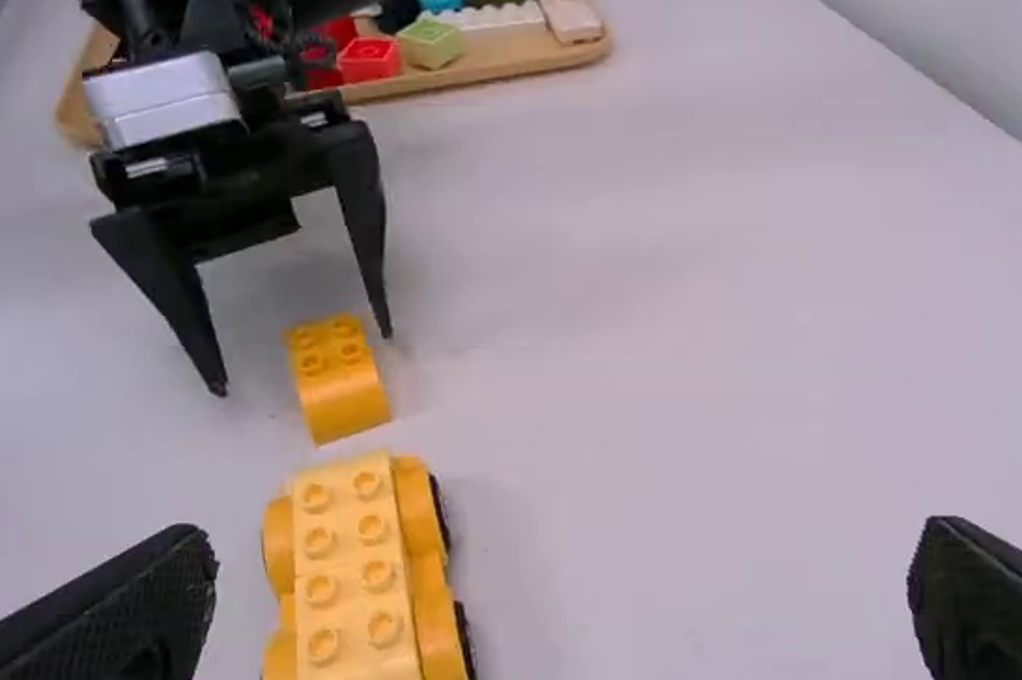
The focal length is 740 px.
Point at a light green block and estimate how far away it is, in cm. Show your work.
Pixel: (430, 43)
Edges: (400, 43), (462, 43)
Size in pixels = 462 - 400 = 62 px
Actual size ≈ 4.3 cm
Distance = focal length × actual size / size in pixels = 740 × 4.3 / 62 = 51.3 cm
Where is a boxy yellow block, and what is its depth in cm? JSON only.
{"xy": [342, 396], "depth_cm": 29.2}
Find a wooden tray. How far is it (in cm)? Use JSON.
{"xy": [529, 53], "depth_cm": 53.4}
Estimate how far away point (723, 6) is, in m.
0.59
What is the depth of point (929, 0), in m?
0.52
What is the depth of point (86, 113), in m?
0.49
